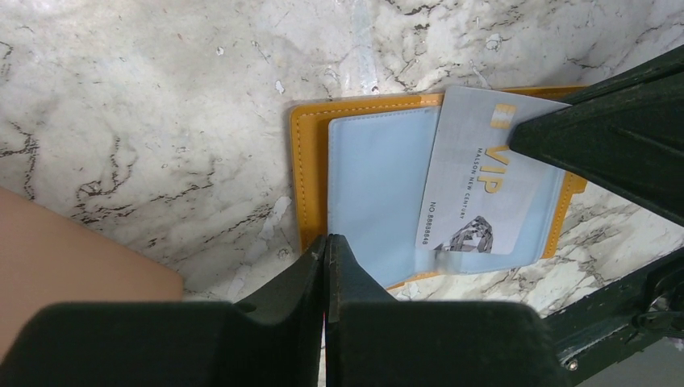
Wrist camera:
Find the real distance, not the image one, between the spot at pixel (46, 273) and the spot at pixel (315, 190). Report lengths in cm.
9.4 cm.
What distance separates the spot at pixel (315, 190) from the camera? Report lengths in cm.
15.3 cm.
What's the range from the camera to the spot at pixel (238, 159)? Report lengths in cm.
13.8 cm.
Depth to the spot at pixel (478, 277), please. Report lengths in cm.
22.3 cm.
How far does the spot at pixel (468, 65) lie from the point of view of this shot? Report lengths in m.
0.157 m.
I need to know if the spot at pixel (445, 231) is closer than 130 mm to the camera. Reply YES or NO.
NO.
